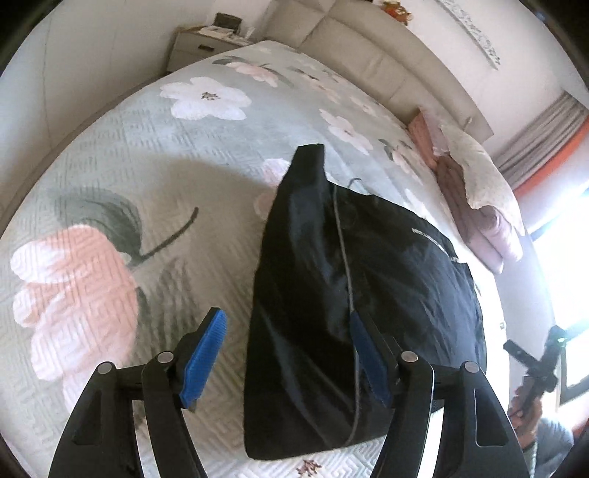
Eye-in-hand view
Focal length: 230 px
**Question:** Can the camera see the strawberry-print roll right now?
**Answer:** No.

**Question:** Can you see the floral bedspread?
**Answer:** Yes.

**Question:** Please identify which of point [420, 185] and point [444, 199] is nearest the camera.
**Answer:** Point [420, 185], by the look of it.

